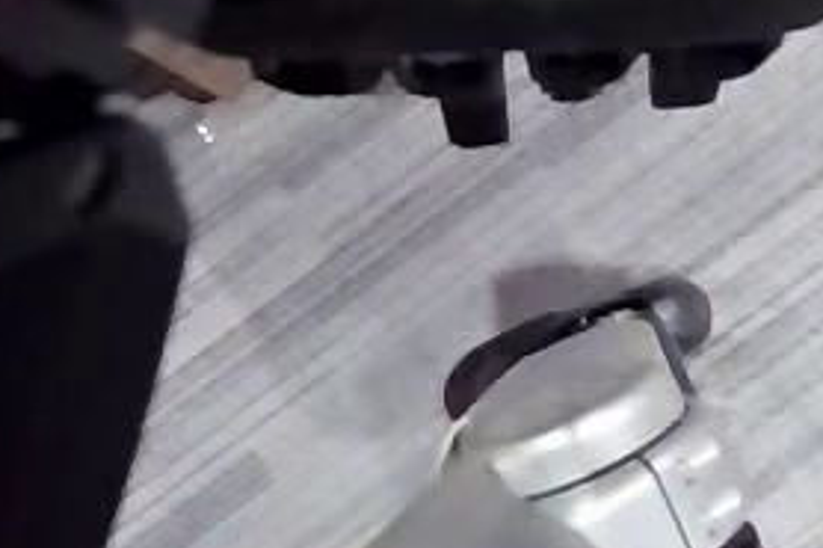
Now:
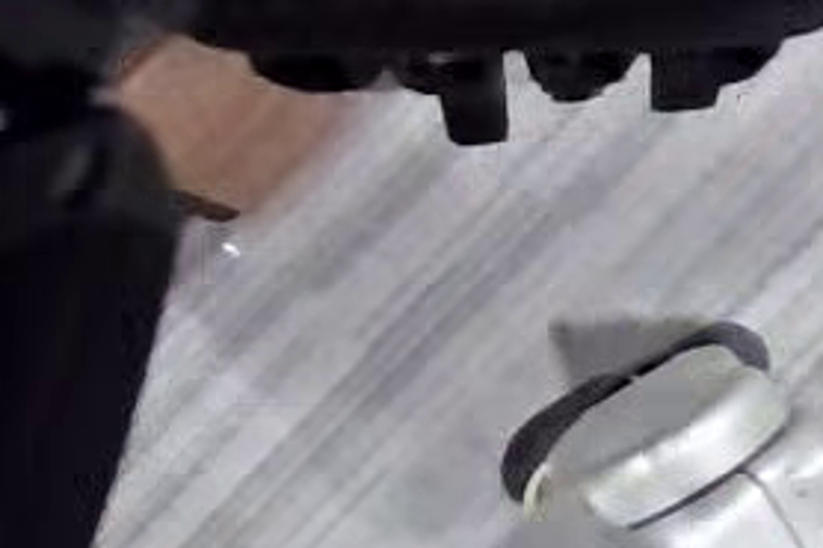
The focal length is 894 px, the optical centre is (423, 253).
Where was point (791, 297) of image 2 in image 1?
[745, 266]
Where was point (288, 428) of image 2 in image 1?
[242, 316]
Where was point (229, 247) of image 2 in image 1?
[201, 129]
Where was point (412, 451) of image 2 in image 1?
[361, 357]
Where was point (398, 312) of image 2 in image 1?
[366, 221]
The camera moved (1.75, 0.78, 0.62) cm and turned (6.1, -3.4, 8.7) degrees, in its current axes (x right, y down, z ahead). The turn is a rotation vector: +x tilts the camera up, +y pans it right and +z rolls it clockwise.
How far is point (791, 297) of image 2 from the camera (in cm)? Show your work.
In image 1: (745, 266)
Lens distortion: small
Corrected for the turn = (745, 266) rotated by (-6.1, 3.4, -8.7) degrees = (813, 308)
Parallax in x = 813 - 791 = 22 px
Pixels from centre = 813 - 423 = 390 px
Depth = (focal length * move right - pixels from centre * move ahead) / parallax = (894 * 1.75 - 390 * 0.62) / 22 = (1564.5 - 241.8) / 22 = 1322.7 / 22 = 60.1 cm
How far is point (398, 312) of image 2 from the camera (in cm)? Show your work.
In image 1: (366, 221)
Lens distortion: small
Corrected for the turn = (366, 221) rotated by (-6.1, 3.4, -8.7) degrees = (422, 321)
Parallax in x = 422 - 398 = 24 px
Pixels from centre = 422 - 423 = -1 px
Depth = (focal length * move right - pixels from centre * move ahead) / parallax = (894 * 1.75 - (-1) * 0.62) / 24 = (1564.5 - (-0.62)) / 24 = 1565.12 / 24 = 65.2 cm
